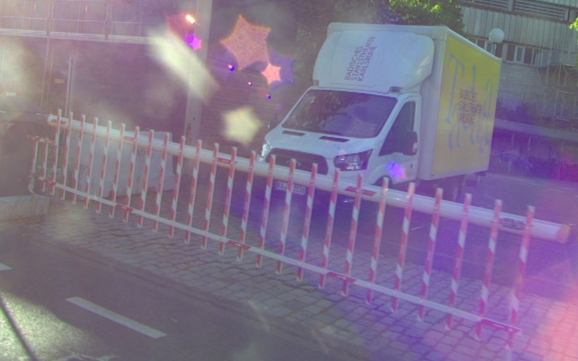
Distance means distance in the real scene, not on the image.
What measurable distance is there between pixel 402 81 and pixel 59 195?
5.26 metres

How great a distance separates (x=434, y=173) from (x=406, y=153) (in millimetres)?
1745

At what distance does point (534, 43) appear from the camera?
44662mm

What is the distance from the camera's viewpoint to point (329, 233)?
322 inches

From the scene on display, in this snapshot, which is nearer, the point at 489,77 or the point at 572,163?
the point at 489,77

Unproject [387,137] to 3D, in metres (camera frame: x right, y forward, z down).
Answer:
(1.48, 8.34, -0.62)

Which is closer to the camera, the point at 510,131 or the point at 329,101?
the point at 329,101

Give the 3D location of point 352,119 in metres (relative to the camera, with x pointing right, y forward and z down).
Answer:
(1.14, 10.02, -1.06)

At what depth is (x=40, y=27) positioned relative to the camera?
19.2 m

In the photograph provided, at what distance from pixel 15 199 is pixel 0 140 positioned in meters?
0.72

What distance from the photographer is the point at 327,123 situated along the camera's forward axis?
10.4 meters

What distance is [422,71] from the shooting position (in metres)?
8.97

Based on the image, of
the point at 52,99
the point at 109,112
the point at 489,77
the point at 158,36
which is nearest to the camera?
the point at 489,77

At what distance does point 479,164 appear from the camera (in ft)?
40.3

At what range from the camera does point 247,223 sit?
8545mm

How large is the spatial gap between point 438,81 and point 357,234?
297 centimetres

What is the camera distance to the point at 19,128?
23.2ft

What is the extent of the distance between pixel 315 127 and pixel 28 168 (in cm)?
410

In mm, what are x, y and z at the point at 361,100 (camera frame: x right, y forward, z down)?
(1189, 9127, -1262)

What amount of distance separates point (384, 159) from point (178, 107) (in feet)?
21.9

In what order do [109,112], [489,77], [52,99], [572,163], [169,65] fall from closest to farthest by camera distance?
[489,77] → [109,112] → [169,65] → [52,99] → [572,163]

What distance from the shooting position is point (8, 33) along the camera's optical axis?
59.8ft

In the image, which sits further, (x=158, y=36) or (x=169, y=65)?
(x=158, y=36)
